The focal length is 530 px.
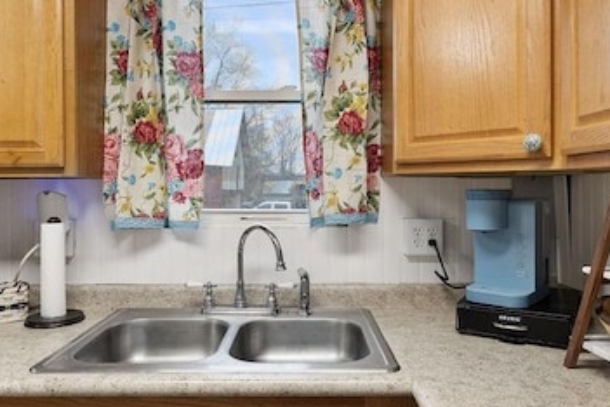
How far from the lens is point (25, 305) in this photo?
1.64 meters

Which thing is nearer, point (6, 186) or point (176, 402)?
point (176, 402)

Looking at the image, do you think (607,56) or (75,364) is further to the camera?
(75,364)

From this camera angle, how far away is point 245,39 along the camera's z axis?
1.89 m

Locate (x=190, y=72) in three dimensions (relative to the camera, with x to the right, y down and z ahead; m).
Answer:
(-0.39, -0.45, 1.79)

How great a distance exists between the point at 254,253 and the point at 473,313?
0.77 meters

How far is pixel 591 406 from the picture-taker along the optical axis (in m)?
0.95

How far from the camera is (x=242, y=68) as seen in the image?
1894 mm

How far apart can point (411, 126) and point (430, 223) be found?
0.50 m

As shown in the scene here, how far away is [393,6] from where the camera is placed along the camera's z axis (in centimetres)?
147

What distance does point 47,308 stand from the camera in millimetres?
1575

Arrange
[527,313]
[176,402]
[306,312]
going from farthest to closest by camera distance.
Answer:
[306,312]
[527,313]
[176,402]

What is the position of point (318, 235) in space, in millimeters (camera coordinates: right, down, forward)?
(48, 113, 1847)

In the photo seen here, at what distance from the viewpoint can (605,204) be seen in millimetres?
1477

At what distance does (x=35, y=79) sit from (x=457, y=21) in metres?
1.17

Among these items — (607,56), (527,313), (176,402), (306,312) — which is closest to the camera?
(607,56)

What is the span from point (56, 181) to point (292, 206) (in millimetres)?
840

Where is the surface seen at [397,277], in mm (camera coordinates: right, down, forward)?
(323, 260, 1850)

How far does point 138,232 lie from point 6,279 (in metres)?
0.49

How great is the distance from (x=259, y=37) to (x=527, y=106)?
1057 mm

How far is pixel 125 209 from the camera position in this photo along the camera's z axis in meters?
1.77

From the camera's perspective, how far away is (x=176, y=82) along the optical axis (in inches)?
70.1
